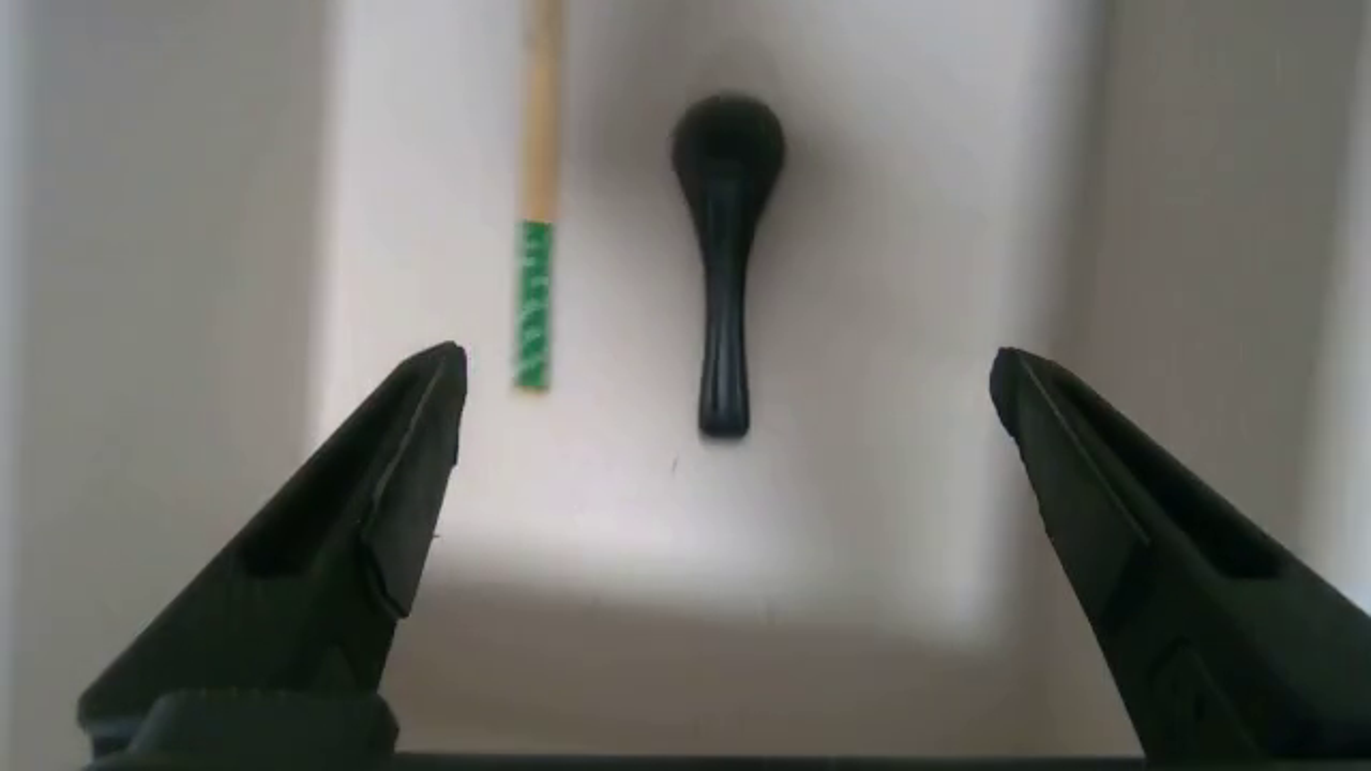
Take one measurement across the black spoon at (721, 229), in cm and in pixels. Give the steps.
Physical span ≈ 14.3 cm
Edges: (703, 432), (733, 95)
Span in pixels = √((733 - 703)² + (432 - 95)²) = 338 px
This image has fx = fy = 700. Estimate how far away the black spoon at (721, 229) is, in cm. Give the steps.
Distance = focal length × physical span / span in pixels = 700 × 14.3 / 338 = 29.6 cm
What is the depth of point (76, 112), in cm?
20.4
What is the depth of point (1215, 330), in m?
0.210
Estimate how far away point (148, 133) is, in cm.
22.7
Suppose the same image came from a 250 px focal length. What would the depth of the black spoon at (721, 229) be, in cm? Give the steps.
Distance = focal length × physical span / span in pixels = 250 × 14.3 / 338 = 10.6 cm
